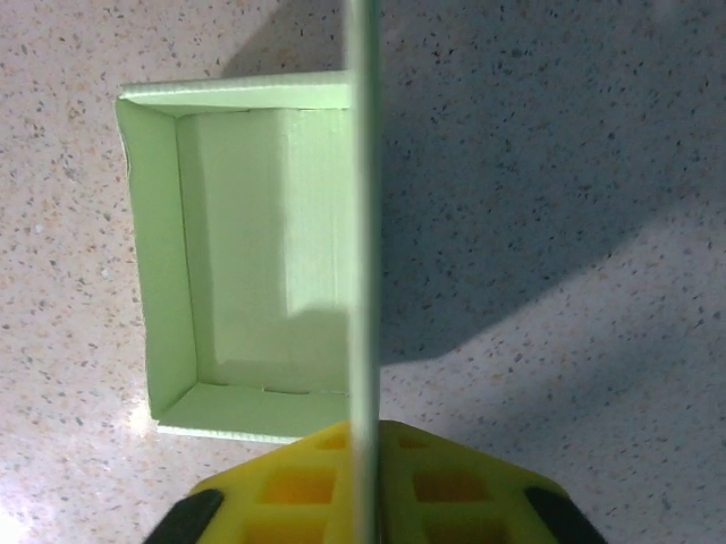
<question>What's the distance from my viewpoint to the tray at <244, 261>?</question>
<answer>Approximately 22.6cm.</answer>
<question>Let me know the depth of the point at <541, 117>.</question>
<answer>Approximately 22.0cm.</answer>
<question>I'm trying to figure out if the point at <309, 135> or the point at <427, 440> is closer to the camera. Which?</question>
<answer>The point at <427, 440>.</answer>
